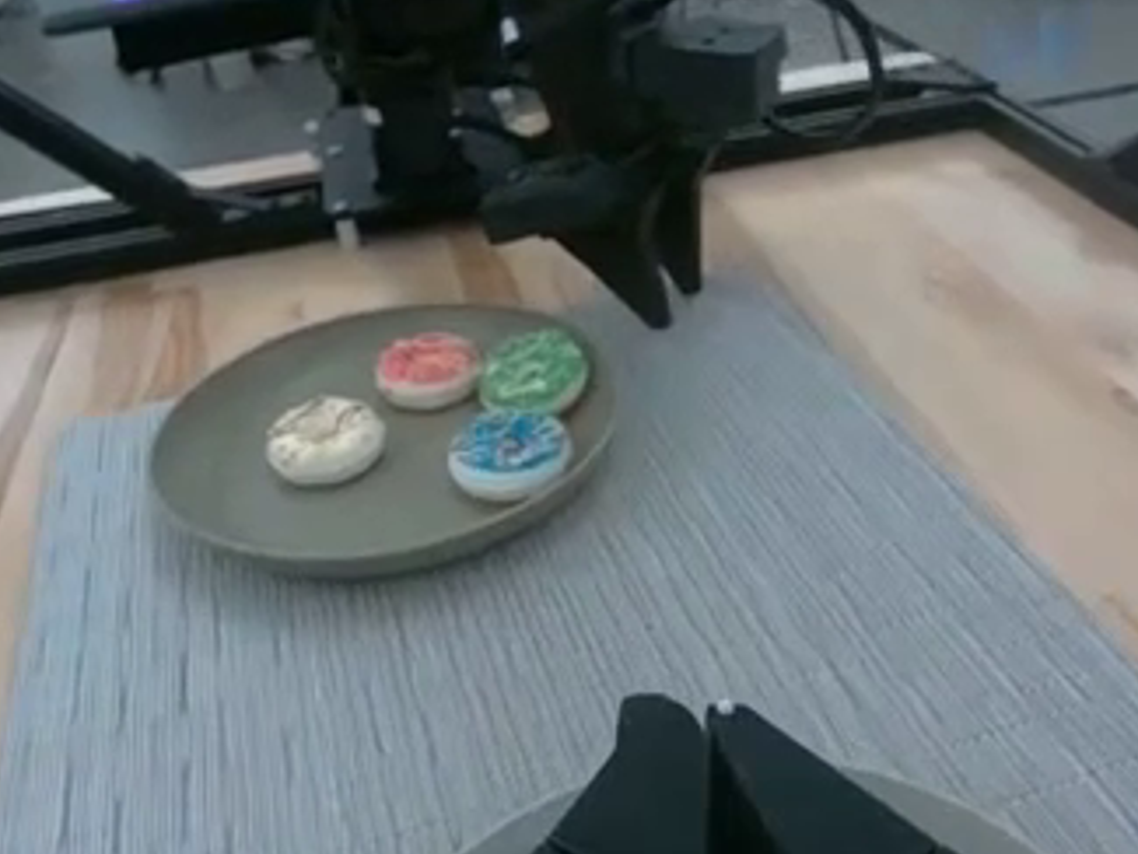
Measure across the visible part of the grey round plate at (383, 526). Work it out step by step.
Real span ≈ 19.7 cm
Edges: (152, 489), (616, 396)
Span in the image = √((616 - 152)² + (489 - 396)²) = 473 px
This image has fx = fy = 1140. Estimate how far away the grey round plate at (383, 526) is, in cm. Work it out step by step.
Distance = focal length · real span / span in the image = 1140 · 19.7 / 473 = 47.5 cm
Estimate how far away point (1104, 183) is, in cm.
62.8
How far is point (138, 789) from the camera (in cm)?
35.5
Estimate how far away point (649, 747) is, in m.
0.10
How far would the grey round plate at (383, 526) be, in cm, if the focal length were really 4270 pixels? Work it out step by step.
Distance = focal length · real span / span in the image = 4270 · 19.7 / 473 = 177.8 cm
